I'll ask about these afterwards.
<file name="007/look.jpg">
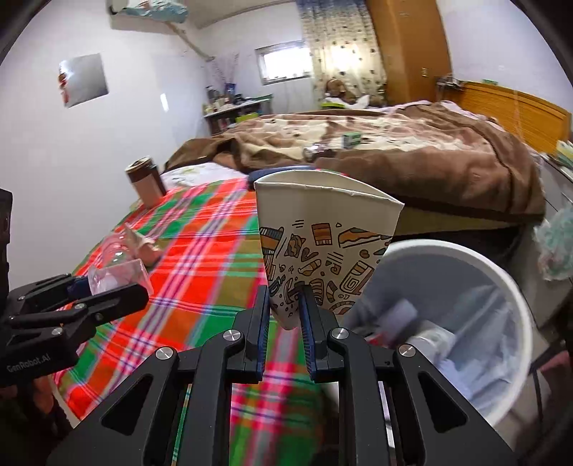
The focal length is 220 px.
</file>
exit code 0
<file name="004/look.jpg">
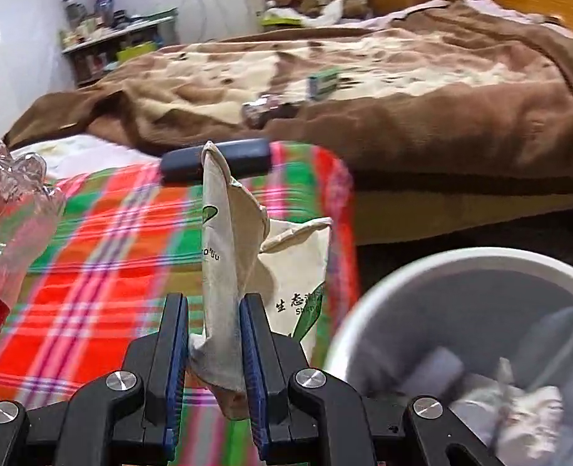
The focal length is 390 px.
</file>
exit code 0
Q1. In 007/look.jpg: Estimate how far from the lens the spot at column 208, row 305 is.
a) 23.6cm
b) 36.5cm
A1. a)

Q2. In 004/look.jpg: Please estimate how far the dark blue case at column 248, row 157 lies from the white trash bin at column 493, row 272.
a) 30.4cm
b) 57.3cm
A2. a)

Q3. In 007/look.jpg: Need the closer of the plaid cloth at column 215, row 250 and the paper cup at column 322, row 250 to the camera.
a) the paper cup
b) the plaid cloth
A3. a)

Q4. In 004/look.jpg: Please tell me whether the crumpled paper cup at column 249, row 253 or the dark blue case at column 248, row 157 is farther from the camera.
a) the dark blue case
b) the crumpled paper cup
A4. a)

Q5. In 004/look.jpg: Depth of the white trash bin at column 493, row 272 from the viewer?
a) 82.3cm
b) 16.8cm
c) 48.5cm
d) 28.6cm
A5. d)

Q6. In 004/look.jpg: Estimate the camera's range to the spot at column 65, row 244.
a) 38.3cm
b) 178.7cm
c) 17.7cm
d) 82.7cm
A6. a)

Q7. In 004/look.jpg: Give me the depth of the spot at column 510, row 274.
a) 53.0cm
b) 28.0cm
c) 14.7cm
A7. b)

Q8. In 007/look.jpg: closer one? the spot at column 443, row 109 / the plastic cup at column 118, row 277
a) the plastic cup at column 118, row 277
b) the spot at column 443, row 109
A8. a)

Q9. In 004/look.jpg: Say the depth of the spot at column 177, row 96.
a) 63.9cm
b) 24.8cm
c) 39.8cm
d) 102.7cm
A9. d)

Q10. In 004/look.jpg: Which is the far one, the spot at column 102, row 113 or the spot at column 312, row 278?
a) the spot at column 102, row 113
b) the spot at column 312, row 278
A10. a)

